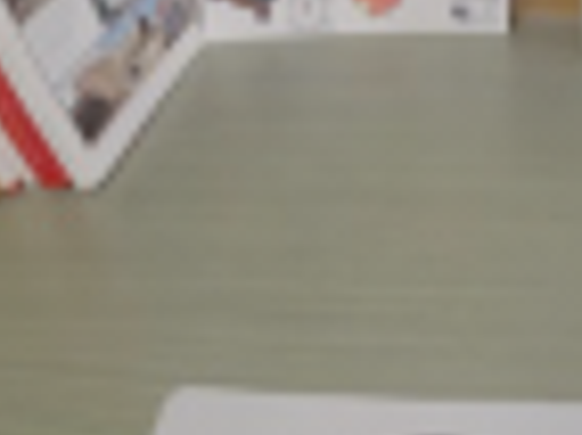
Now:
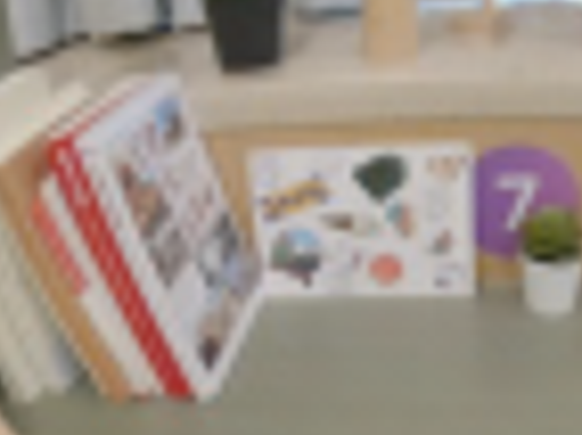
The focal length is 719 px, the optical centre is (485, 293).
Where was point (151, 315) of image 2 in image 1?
out of view
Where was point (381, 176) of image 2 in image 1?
out of view
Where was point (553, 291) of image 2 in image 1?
out of view
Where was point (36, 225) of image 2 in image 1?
out of view
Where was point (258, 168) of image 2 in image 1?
out of view
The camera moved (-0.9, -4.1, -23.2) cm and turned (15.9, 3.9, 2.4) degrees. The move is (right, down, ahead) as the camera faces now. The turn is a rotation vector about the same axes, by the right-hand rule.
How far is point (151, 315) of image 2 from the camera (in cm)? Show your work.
Same point in image 1: out of view, so can't triangulate
Depth by eye: about 52.7 cm
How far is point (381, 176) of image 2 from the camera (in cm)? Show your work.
Same point in image 1: out of view, so can't triangulate
Depth by eye: about 65.8 cm
